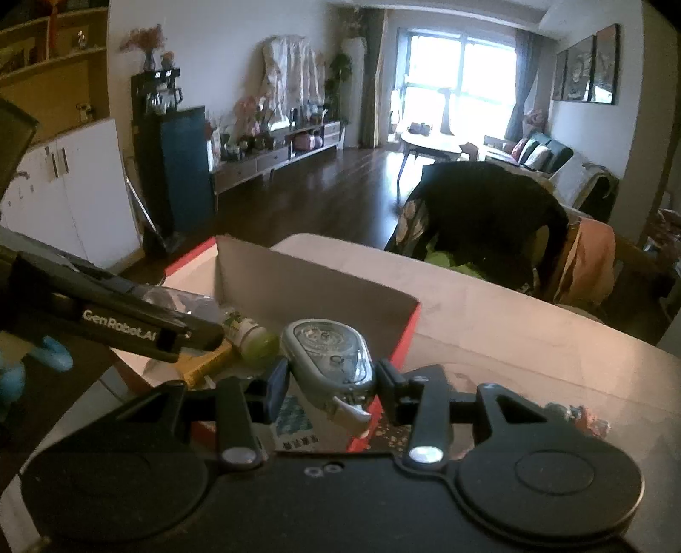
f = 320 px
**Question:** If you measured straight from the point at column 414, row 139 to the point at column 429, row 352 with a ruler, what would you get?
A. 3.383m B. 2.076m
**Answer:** A.

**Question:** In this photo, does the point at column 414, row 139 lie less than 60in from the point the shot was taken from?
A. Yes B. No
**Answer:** B.

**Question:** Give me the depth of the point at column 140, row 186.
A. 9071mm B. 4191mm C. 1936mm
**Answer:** C.

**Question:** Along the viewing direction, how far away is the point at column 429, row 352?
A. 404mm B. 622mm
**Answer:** A.

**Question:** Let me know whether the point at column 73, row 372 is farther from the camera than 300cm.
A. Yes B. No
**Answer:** B.

